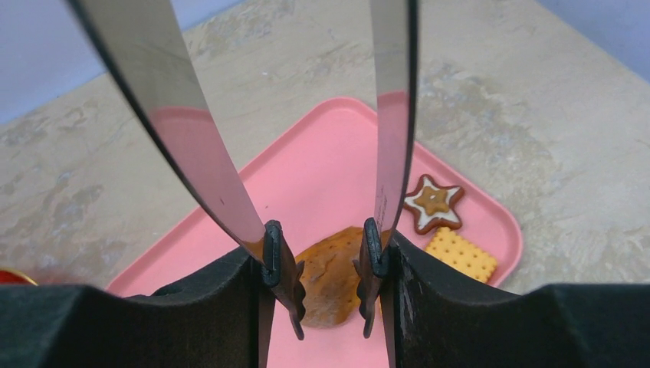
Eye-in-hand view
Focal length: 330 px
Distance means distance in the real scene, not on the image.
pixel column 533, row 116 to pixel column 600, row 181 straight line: 74 millimeters
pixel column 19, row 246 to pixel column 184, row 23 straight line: 333 millimeters
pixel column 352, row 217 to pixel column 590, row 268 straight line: 175 millimeters
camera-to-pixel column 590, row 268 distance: 232 millimeters
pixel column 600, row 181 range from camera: 255 millimeters
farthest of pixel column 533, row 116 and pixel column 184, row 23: pixel column 184, row 23
